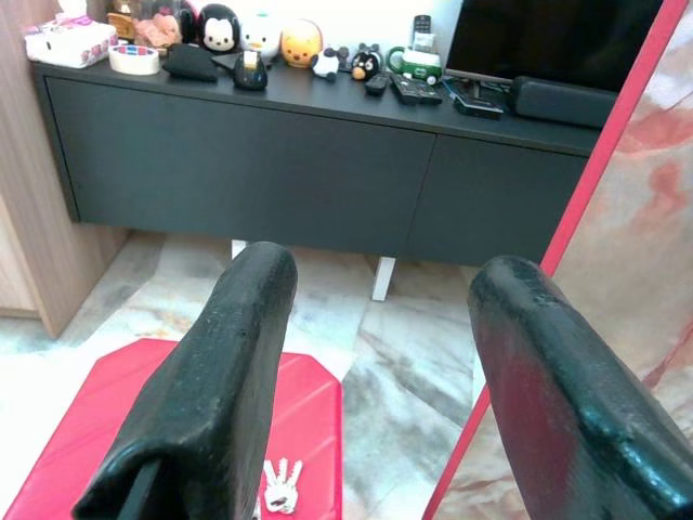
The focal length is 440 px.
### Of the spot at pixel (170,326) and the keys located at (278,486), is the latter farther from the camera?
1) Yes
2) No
2

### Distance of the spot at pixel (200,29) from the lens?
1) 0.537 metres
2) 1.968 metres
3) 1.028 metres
3

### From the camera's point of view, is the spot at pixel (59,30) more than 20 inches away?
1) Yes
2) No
1

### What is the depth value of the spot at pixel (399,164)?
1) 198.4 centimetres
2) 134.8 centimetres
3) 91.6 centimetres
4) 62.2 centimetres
3

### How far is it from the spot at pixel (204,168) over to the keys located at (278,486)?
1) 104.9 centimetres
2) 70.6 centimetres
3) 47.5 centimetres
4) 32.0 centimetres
2

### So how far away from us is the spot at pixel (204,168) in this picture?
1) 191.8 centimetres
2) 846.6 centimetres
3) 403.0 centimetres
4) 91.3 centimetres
4

